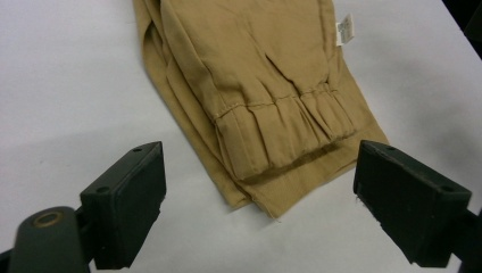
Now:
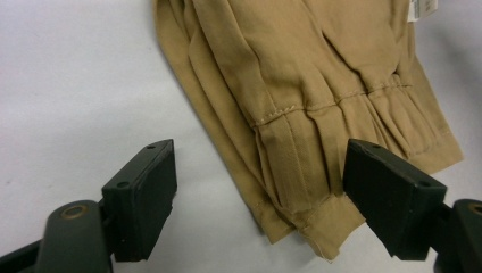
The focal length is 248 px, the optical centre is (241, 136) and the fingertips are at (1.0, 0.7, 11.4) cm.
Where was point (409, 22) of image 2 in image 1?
[338, 46]
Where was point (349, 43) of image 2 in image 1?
[286, 62]
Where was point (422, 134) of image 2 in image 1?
[341, 123]
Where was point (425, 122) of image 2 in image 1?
[345, 114]
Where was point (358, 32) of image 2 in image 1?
[293, 54]
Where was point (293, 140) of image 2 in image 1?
[238, 126]
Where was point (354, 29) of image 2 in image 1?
[290, 52]
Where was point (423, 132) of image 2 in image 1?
[342, 121]
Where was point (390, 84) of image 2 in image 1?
[318, 89]
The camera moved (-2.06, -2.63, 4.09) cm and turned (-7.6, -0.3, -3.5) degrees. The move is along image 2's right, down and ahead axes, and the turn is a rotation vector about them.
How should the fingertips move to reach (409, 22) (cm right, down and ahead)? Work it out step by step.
Match in image 1: (338, 46)
Lens distortion: small
Without the rotation = (338, 46) rotated by (7.6, 0.3, 3.5) degrees = (352, 13)
Parallax in x = 352 - 409 = -57 px
Pixels from centre = 352 - 241 = 111 px
Depth = (focal length * move right - pixels from centre * move ahead) / parallax = (248 * (-2.06) - 111 * 4.09) / (-57) = (-510.88 - 453.99) / (-57) = -964.87 / (-57) = 16.9 cm
Right of the camera ~ 11.7 cm
Down from the camera ~ -7.9 cm
From the fingertips = (right, down, depth) - fingertips = (11.7, -7.9, 16.9) - (1.0, 0.7, 11.4) = (10.7, -8.6, 5.5) cm
Between the fingers? no
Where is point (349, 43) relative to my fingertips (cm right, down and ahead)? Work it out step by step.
Match in image 1: (286, 62)
Lens distortion: small
Without the rotation = (286, 62) rotated by (7.6, 0.3, 3.5) degrees = (295, 28)
Parallax in x = 295 - 349 = -54 px
Pixels from centre = 295 - 241 = 54 px
Depth = (focal length * move right - pixels from centre * move ahead) / parallax = (248 * (-2.06) - 54 * 4.09) / (-54) = (-510.88 - 220.86) / (-54) = -731.74 / (-54) = 13.6 cm
Right of the camera = (x - centre x) * depth / focal length = (349 - 241) * 13.6 / 248 = 5.9 cm
Down from the camera = (y - centre y) * depth / focal length = (43 - 136) * 13.6 / 248 = -5.1 cm
From the fingertips = (right, down, depth) - fingertips = (5.9, -5.1, 13.6) - (1.0, 0.7, 11.4) = (4.9, -5.8, 2.2) cm
Between the fingers? no
